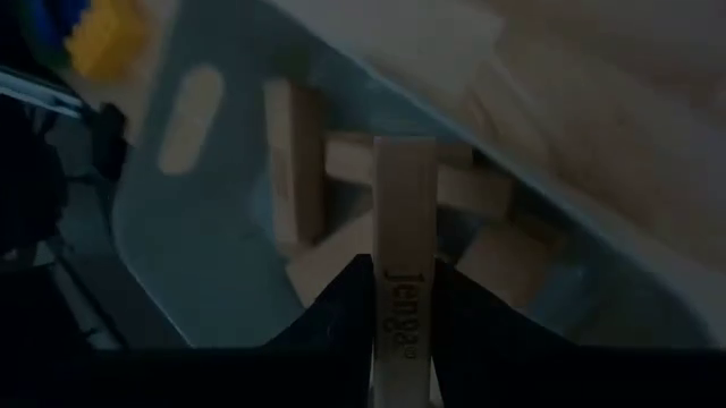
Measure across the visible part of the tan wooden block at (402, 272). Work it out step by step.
Actual size: about 1.4 cm
Endpoints: (373, 272), (433, 272)
Size in pixels = 433 - 373 = 60 px
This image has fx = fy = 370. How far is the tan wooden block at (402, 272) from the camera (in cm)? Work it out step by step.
Depth = focal length * actual size / size in pixels = 370 * 1.4 / 60 = 8.6 cm
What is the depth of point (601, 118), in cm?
14.4
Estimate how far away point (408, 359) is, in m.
0.086
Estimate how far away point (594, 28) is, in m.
0.141
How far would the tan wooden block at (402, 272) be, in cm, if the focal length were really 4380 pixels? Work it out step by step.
Depth = focal length * actual size / size in pixels = 4380 * 1.4 / 60 = 102.2 cm
